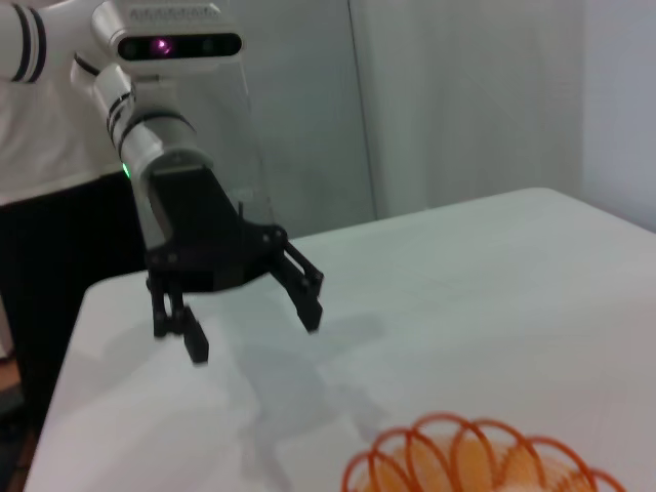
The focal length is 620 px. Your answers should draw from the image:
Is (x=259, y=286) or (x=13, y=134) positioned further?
(x=13, y=134)

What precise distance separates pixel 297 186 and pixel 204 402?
182.6 cm

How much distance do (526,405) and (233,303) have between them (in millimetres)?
320

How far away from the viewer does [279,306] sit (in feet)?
2.059

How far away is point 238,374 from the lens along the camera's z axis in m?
0.522

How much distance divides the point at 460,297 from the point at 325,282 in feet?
0.487

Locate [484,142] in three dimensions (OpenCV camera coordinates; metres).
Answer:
(0.320, -0.224, 1.335)

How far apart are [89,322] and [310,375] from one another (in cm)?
27.2

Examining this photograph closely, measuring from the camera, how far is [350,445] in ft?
1.396

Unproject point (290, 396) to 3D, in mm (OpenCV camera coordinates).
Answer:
(-35, 116, 485)

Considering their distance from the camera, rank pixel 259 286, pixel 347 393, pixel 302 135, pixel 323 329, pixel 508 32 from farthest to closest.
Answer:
pixel 302 135
pixel 508 32
pixel 259 286
pixel 323 329
pixel 347 393

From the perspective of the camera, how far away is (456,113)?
1.445 m

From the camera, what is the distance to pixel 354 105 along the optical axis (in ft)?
7.278

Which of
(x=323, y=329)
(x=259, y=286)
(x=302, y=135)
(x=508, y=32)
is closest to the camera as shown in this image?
(x=323, y=329)

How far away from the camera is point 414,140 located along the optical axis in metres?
1.764

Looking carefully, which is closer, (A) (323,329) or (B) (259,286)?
(A) (323,329)

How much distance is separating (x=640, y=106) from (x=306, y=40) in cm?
155.9

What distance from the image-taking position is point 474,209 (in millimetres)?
825

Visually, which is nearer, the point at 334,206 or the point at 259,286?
the point at 259,286

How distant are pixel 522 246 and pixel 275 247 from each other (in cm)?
39.7

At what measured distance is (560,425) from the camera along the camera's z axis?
1.381 feet

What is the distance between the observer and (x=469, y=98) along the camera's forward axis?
4.466 feet

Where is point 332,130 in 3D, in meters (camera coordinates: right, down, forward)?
(-0.009, -0.422, 2.236)
